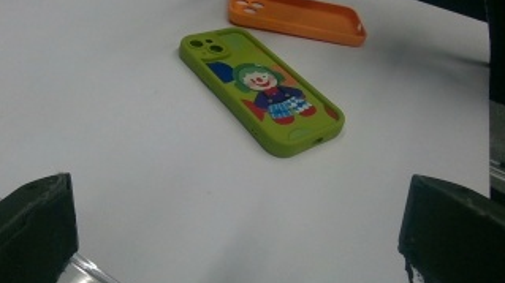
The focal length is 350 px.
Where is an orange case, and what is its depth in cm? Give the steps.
Position in the image: (265, 10)
Opposite edges: (230, 3), (362, 27)
Size in pixels = √((362 − 230)² + (27 − 3)²) = 134 px
Actual size ≈ 15.1 cm
Distance = focal length × actual size ÷ size in pixels = 350 × 15.1 ÷ 134 = 39.4 cm
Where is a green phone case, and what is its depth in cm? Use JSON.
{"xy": [292, 120], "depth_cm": 25.8}
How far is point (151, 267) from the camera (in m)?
0.182
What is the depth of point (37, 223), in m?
0.071
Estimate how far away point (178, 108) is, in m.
0.266
